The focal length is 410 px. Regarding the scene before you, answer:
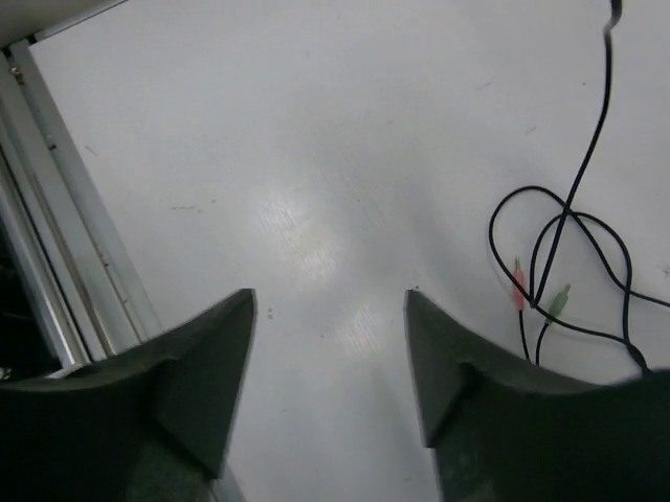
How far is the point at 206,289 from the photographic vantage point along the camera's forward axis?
352 mm

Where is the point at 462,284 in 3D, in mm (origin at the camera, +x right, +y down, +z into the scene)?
(100, 31, 347)

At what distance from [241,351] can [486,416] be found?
8.5 cm

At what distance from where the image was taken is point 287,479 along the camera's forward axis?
1.006ft

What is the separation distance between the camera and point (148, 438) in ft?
0.227

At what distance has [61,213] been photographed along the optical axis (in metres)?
0.386

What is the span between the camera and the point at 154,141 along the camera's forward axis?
1.306 ft

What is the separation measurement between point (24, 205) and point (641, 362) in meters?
0.565

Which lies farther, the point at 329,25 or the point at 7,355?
the point at 329,25

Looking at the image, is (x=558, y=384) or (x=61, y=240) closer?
(x=558, y=384)

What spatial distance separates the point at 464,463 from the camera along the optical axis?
0.075 m

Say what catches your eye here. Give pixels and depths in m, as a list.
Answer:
- metal rail [53,261]: 0.371 m

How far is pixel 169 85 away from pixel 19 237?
0.659ft

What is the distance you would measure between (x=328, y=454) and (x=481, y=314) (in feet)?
0.539

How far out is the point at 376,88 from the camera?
16.10 inches

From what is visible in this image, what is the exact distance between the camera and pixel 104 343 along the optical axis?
344 millimetres

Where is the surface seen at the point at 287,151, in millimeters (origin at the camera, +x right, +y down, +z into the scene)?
(-54, -92, 391)

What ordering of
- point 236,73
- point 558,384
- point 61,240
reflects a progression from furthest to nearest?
point 236,73
point 61,240
point 558,384
